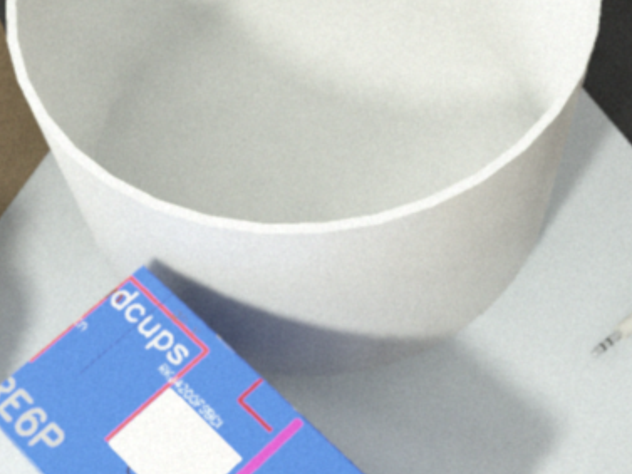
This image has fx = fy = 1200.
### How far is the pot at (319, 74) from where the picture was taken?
Close to 52.3 cm.

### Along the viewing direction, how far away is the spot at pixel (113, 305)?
38.5 cm.

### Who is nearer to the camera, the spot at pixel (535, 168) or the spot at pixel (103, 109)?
The spot at pixel (535, 168) is nearer.

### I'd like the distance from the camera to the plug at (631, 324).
It's roughly 45.5 cm from the lens.

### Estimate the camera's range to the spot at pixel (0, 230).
Somewhere near 49.6 cm.

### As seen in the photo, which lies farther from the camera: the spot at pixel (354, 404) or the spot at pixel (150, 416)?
Looks like the spot at pixel (354, 404).

